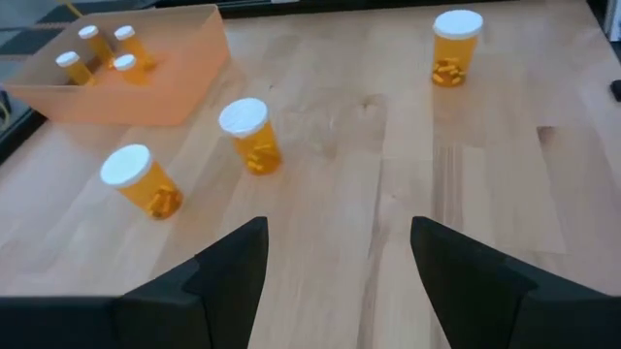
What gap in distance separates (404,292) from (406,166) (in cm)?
11.8

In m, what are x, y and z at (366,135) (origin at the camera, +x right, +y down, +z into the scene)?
(0.055, -0.044, 0.329)

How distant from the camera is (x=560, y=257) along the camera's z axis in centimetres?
22.4

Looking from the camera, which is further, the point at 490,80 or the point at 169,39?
the point at 169,39

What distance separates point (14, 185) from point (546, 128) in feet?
1.95

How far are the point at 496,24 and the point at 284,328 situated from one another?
441 millimetres

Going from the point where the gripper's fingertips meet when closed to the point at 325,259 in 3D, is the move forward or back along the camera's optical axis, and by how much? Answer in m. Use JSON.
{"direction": "forward", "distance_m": 0.146}

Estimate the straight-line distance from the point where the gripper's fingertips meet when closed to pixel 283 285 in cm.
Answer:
15.7

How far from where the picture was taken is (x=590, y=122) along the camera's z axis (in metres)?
0.29

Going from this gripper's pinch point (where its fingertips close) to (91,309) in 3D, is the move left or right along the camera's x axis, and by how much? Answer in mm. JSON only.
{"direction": "left", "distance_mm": 35}

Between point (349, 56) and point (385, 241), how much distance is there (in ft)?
0.89

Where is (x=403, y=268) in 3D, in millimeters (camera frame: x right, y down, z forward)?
(69, 69, 240)

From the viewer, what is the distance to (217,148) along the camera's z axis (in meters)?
0.36

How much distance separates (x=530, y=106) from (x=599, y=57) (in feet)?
0.36

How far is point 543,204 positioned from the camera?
0.821 feet

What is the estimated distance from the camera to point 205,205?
0.31 meters

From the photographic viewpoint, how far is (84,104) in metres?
0.39

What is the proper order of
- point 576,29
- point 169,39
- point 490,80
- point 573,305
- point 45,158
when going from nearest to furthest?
point 573,305 → point 490,80 → point 576,29 → point 45,158 → point 169,39

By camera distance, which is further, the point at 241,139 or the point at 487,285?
the point at 241,139

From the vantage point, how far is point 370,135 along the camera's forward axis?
0.33 metres

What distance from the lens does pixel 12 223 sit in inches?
13.42

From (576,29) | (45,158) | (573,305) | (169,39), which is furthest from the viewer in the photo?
(169,39)

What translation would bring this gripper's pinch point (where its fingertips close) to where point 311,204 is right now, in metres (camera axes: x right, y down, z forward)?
(-0.011, 0.005, 0.180)

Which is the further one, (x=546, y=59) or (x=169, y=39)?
(x=169, y=39)

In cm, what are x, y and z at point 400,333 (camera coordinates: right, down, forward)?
(5.9, 10.7, 21.3)

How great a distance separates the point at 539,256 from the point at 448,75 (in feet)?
0.69

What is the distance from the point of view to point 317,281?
245 mm
